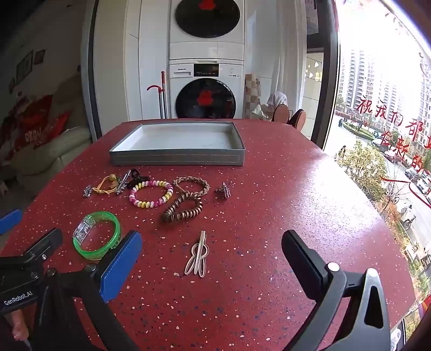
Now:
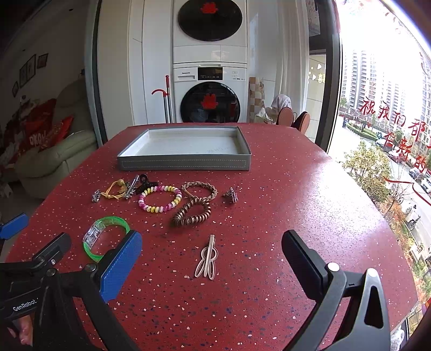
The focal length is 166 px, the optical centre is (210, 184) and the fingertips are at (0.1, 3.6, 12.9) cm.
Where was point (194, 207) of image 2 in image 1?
[185, 202]
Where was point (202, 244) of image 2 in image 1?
[193, 240]
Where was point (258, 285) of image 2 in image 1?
[251, 284]
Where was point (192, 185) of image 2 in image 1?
[184, 180]
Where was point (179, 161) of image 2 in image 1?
[172, 156]
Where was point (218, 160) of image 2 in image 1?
[211, 155]
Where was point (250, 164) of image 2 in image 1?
[243, 159]
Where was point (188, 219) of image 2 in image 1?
[179, 215]
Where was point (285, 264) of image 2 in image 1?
[279, 262]
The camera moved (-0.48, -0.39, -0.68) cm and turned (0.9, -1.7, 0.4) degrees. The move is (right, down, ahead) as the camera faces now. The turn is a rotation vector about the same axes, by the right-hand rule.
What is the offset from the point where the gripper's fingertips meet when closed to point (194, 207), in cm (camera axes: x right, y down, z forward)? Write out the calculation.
Same point in image 1: (185, 202)
Lens distortion: small
Without the rotation = (185, 202) rotated by (-0.9, 1.7, -0.4) degrees = (190, 205)
Parallax in x = 190 - 194 = -4 px, too small to triangulate
Depth: about 25.1 cm
Right of the camera = (x - centre x) * depth / focal length = (194 - 210) * 25.1 / 166 = -2.4 cm
Down from the camera = (y - centre y) * depth / focal length = (207 - 184) * 25.1 / 166 = 3.5 cm
From the fingertips = (right, down, depth) - fingertips = (-2.4, 3.5, 25.1) - (0.1, 3.6, 12.9) = (-2.5, -0.1, 12.2) cm
Between the fingers? no
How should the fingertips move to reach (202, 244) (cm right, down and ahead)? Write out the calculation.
Same point in image 1: (193, 240)
Lens distortion: small
Without the rotation = (193, 240) rotated by (-0.9, 1.7, -0.4) degrees = (198, 243)
Parallax in x = 198 - 202 = -4 px, too small to triangulate
Depth: about 19.7 cm
Right of the camera: about -1.0 cm
Down from the camera: about 7.4 cm
From the fingertips = (right, down, depth) - fingertips = (-1.0, 7.4, 19.7) - (0.1, 3.6, 12.9) = (-1.1, 3.8, 6.8) cm
Between the fingers? no
